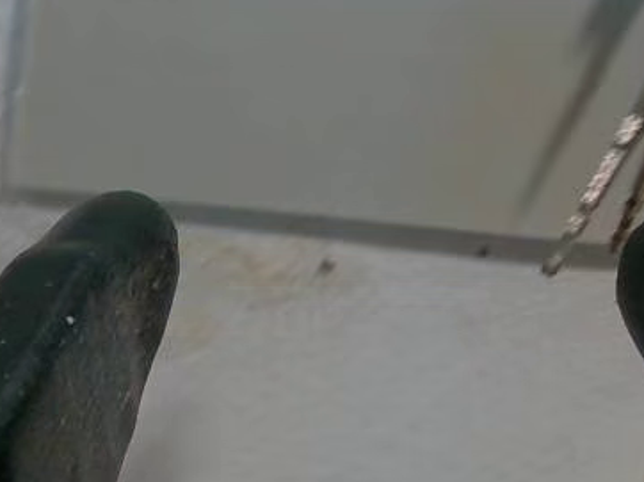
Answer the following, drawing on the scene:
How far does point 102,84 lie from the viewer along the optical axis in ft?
0.578

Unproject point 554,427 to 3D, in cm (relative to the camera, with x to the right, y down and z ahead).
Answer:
(9.1, 7.3, 28.8)

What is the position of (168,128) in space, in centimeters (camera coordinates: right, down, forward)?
(-3.9, -2.9, 18.5)

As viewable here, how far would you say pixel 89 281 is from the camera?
2.89 inches

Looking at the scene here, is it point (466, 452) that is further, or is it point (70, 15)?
point (466, 452)

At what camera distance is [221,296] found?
0.715 ft

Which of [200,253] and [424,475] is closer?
[200,253]

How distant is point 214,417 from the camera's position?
0.242m

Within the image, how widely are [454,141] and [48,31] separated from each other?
112mm

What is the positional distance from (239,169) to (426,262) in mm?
70

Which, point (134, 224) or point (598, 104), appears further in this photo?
point (598, 104)

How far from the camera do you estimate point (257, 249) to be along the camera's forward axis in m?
0.212

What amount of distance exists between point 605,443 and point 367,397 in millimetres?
115

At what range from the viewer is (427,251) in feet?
0.747

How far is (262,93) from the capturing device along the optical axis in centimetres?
18.6

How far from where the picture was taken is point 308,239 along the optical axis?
0.214 meters

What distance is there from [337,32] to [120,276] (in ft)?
0.394

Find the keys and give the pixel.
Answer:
(627,148)
